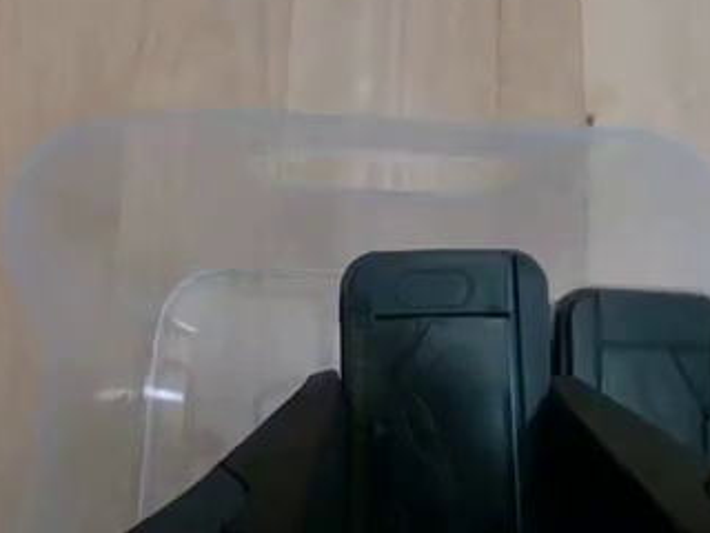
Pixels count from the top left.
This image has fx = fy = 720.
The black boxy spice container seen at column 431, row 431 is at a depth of 96 millimeters.
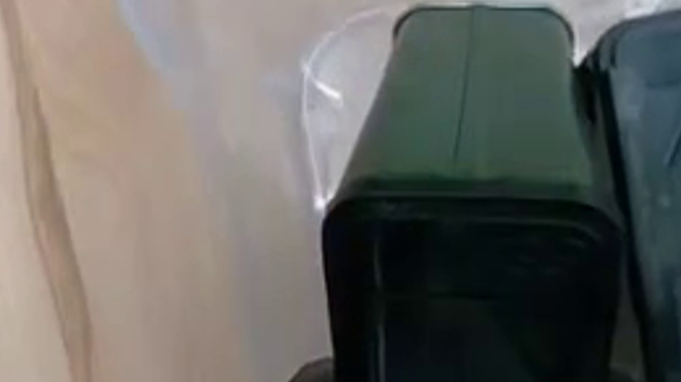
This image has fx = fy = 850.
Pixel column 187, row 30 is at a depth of 227 millimeters.
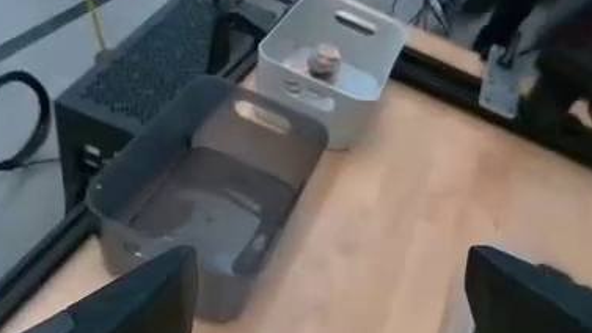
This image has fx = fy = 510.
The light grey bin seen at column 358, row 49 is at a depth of 688 millimeters.
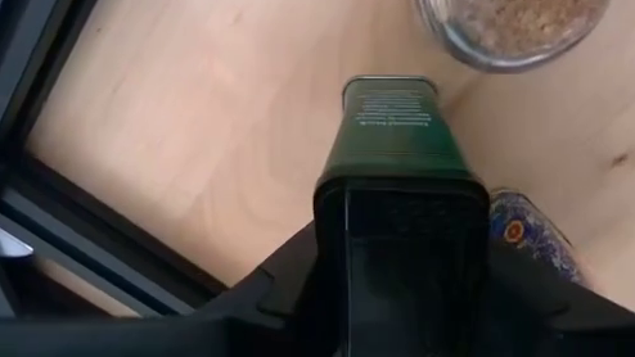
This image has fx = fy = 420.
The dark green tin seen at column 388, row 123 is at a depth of 96 millimeters.
